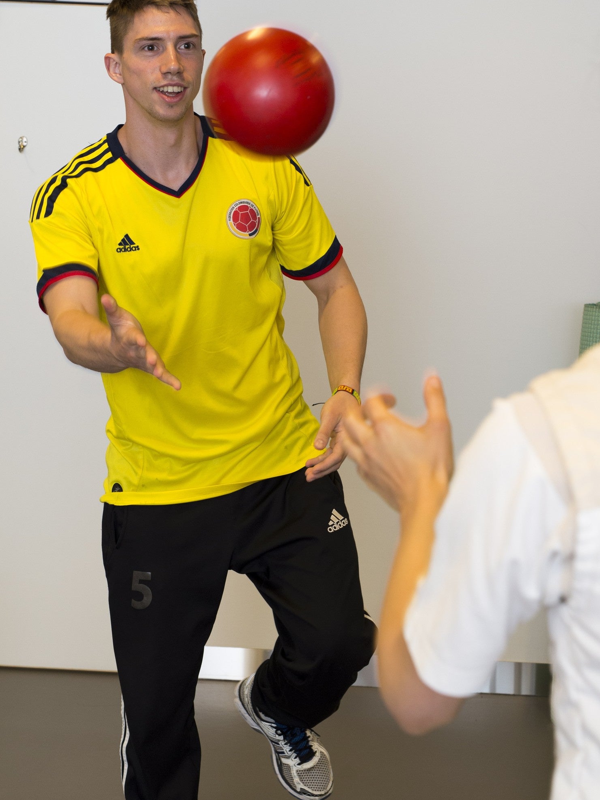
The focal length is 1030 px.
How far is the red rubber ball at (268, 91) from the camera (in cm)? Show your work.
Edge pixels: (203, 91), (334, 91)
Real size ≈ 23.2 cm
Size in pixels = 334 - 203 = 131 px
Depth = focal length * real size / size in pixels = 1030 * 23.2 / 131 = 182.4 cm
